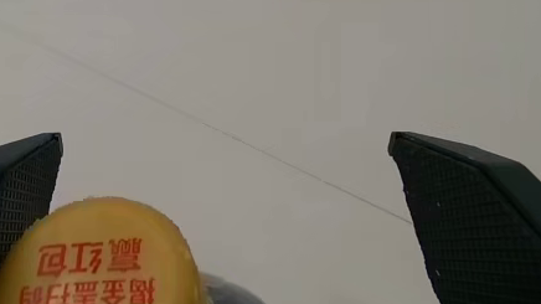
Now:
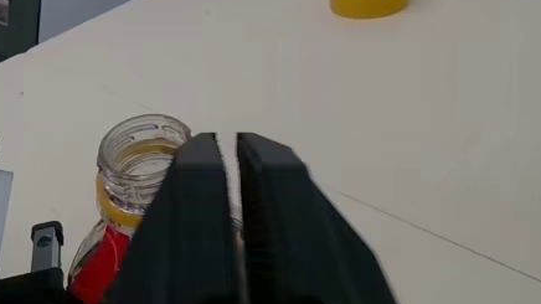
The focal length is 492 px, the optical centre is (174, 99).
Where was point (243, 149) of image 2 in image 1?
on the gripper
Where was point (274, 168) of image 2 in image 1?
on the gripper
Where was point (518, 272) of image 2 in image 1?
hidden
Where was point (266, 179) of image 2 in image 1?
on the gripper
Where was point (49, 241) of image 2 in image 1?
moved
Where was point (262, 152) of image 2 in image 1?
on the gripper
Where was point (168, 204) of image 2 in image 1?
on the gripper
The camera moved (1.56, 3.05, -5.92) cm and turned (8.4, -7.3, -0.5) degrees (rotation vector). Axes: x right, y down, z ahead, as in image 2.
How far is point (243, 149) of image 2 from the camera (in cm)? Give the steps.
In image 1: it moves with the camera, so can't triangulate
Depth: about 8.9 cm
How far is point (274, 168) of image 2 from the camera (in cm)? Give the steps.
In image 1: it moves with the camera, so can't triangulate
Depth: about 7.8 cm
